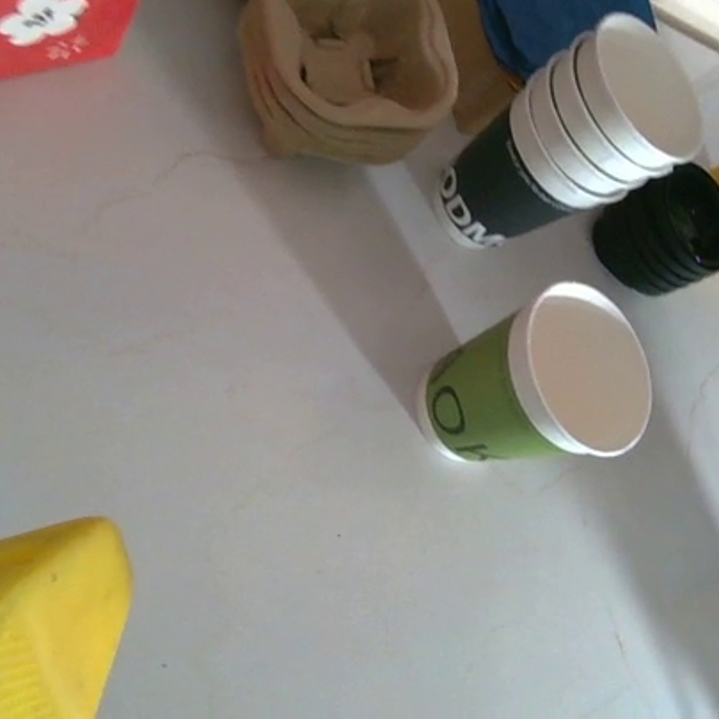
Query: Would swinging the camera right bring the cup closer to the middle of the image?
Result: yes
Query: If this photo were printed and then turned round through a full circle, which side would the cup be on, right or left?
Result: right
